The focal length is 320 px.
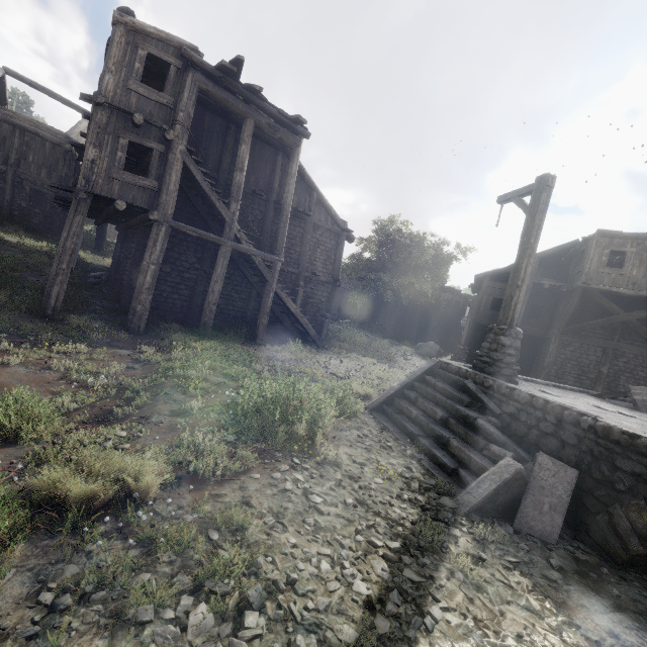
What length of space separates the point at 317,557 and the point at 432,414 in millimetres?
4367

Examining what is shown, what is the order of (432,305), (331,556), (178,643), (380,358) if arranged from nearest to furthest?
(178,643)
(331,556)
(380,358)
(432,305)

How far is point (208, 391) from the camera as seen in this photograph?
6668mm

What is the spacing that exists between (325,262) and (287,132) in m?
6.81

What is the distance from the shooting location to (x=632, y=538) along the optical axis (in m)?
3.83

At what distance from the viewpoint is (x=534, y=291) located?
22344 mm

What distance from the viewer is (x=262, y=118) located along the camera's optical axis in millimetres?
12578

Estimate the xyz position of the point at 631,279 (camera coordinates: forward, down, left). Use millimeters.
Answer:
(16562, -2251, -15760)

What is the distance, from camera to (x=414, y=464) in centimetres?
552

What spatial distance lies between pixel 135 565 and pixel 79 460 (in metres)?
1.62

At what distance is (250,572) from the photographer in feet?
8.76

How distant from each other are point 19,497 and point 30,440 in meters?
2.47

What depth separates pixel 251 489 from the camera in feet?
12.4

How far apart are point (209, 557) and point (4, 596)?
4.16 ft

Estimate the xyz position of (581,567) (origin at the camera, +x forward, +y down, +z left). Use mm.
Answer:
(3779, 2852, -3018)

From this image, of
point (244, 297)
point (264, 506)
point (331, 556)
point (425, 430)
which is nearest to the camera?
point (331, 556)

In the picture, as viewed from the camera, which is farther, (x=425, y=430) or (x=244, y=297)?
(x=244, y=297)

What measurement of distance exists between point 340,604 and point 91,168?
12327 millimetres

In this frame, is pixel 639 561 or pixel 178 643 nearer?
pixel 178 643

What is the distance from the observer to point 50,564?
2.35 metres

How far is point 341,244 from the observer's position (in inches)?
732

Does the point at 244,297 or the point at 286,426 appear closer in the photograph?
the point at 286,426

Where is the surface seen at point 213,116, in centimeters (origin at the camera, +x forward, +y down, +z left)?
(1360, -869, 461)
